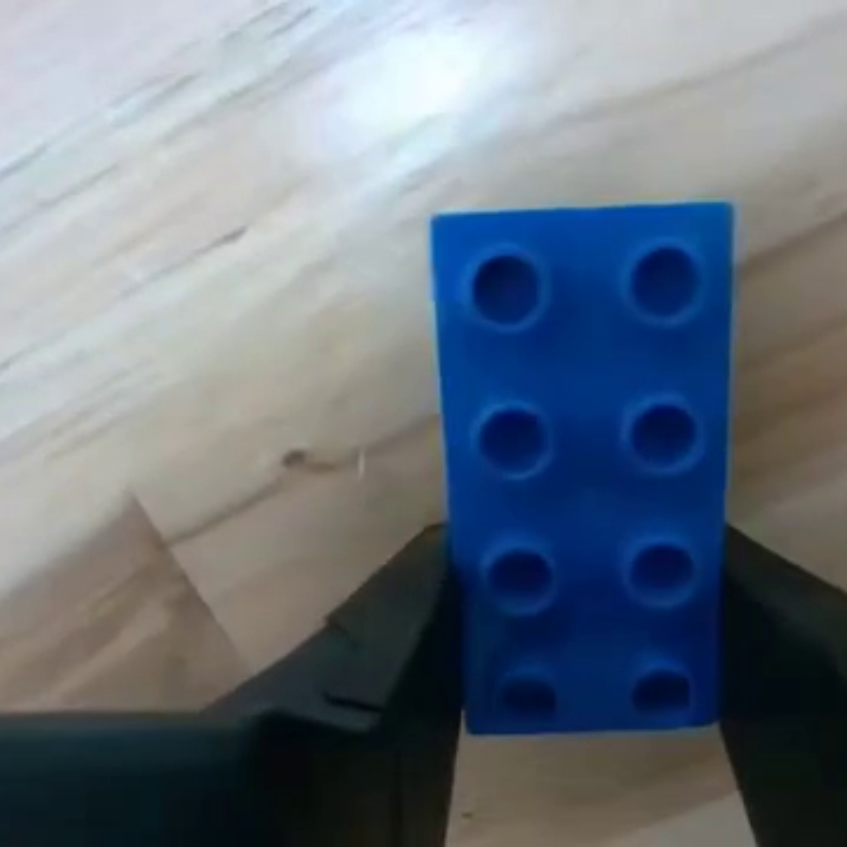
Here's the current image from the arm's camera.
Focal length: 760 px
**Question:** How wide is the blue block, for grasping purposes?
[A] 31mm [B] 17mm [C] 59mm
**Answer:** A

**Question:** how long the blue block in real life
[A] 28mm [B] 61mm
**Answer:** B

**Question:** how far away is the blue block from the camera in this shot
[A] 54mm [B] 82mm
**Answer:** B

